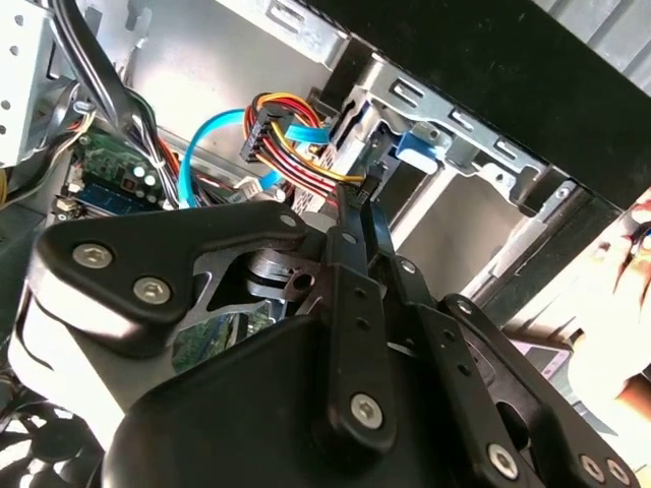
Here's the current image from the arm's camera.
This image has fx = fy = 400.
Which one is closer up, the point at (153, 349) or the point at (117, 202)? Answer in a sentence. The point at (153, 349) is closer.
